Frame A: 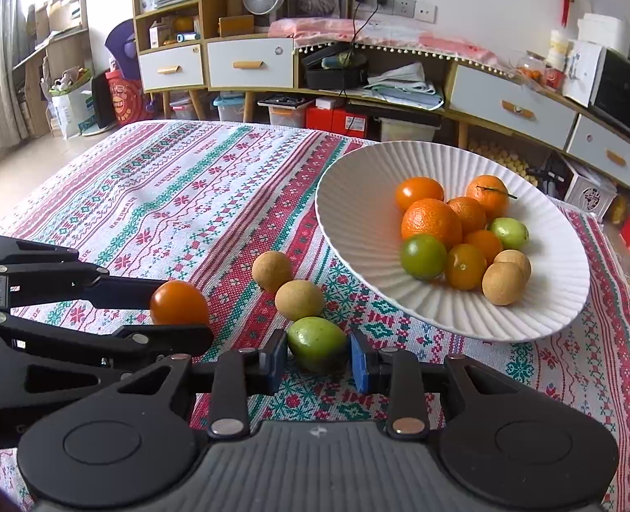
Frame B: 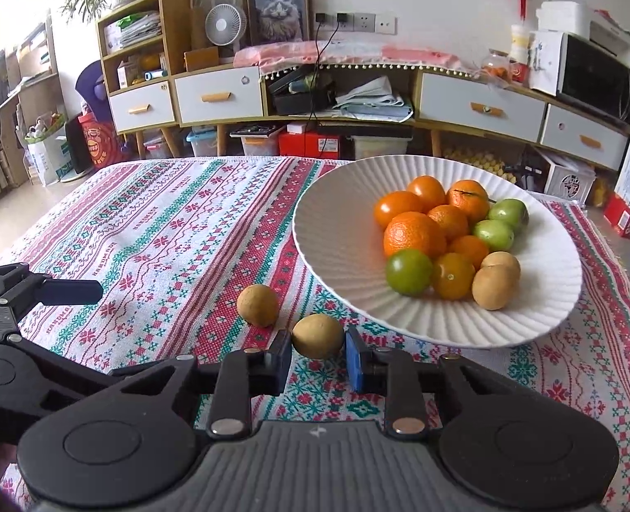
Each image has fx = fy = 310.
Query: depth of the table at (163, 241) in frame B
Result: about 25.7 cm
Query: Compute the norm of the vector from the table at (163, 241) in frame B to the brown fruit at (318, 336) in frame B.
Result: about 19.2 cm
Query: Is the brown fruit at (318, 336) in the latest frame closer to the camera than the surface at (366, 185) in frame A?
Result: yep
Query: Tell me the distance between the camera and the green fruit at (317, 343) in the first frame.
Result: about 12.9 cm
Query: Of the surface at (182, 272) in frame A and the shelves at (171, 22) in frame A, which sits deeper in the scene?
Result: the shelves at (171, 22) in frame A
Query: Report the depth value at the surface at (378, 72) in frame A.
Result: about 98.5 cm
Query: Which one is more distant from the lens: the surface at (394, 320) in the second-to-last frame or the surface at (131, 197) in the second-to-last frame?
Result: the surface at (131, 197) in the second-to-last frame
